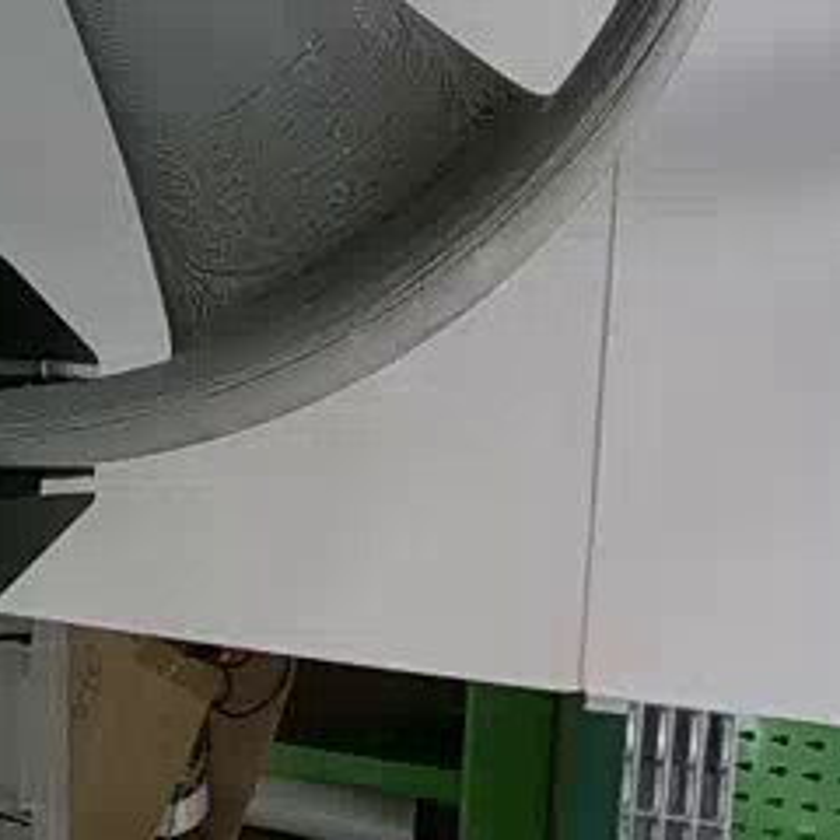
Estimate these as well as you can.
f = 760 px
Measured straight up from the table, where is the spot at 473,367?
0.0cm.

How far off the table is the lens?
35.6cm.

